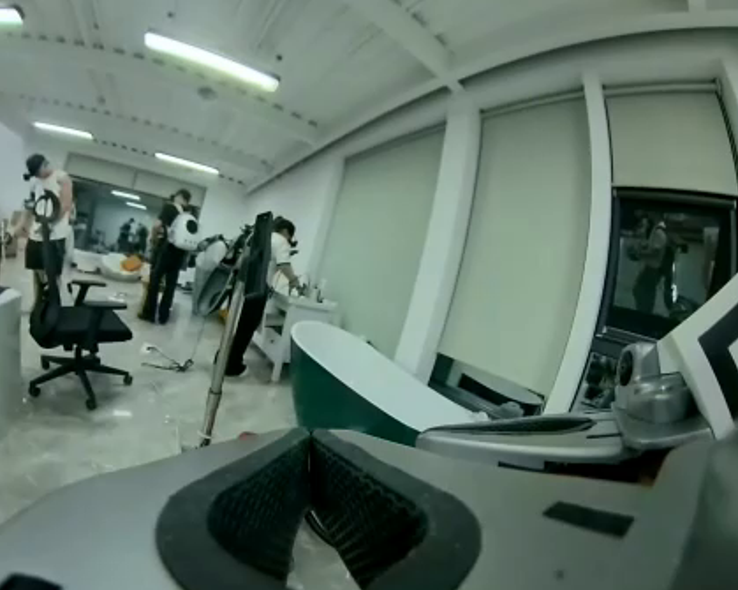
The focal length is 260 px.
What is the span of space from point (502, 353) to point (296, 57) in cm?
282.2

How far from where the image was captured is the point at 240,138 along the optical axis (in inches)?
139.03

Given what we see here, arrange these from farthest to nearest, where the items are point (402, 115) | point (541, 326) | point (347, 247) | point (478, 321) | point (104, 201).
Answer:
1. point (104, 201)
2. point (347, 247)
3. point (402, 115)
4. point (478, 321)
5. point (541, 326)

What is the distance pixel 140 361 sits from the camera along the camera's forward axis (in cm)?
157.2

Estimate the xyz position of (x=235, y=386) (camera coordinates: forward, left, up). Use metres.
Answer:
(1.868, 1.040, -0.744)

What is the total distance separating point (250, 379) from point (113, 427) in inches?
48.78

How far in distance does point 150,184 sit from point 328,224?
13.138 ft

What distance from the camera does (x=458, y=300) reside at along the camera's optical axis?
184.5cm

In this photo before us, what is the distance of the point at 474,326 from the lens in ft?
5.691

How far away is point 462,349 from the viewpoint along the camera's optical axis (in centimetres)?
176.2

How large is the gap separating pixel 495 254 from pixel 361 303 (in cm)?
125.8

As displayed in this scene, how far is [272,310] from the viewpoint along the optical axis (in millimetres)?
2488

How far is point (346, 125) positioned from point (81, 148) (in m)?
5.250

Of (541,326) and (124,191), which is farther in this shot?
(124,191)

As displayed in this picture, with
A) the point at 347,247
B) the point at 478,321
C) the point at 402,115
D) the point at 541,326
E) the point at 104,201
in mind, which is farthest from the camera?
the point at 104,201

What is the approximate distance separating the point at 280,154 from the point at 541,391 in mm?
4625

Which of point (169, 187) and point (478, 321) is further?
point (169, 187)

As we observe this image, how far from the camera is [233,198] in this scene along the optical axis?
188.82 inches

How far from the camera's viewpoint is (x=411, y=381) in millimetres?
1674

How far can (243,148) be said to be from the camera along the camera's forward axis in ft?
12.832

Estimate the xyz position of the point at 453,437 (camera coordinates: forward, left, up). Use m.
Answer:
(0.125, -0.044, -0.070)

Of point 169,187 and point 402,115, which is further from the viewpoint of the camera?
point 169,187

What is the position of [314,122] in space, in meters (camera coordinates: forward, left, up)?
(2.972, 0.602, 2.188)
